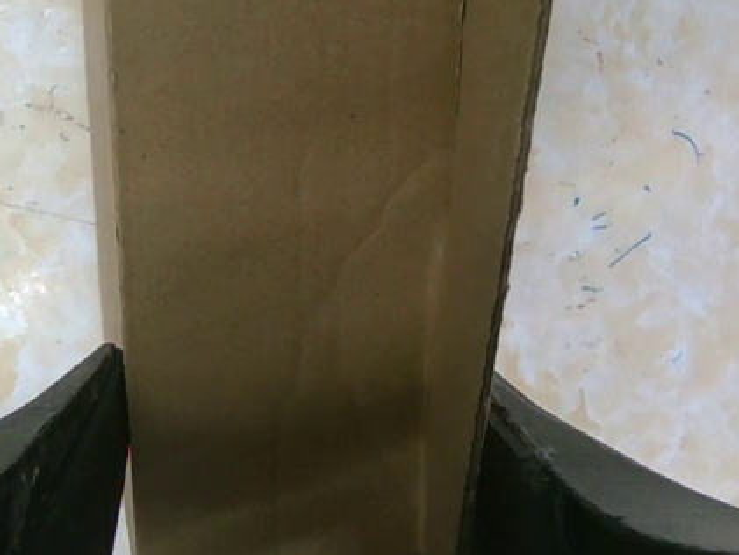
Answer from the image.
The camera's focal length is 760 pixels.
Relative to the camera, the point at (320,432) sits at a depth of 0.141 meters.
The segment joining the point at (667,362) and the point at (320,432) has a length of 0.297 meters.
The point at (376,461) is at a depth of 0.146 meters.
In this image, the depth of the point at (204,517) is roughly 0.141 meters.
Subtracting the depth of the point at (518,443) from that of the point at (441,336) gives 0.036 meters.
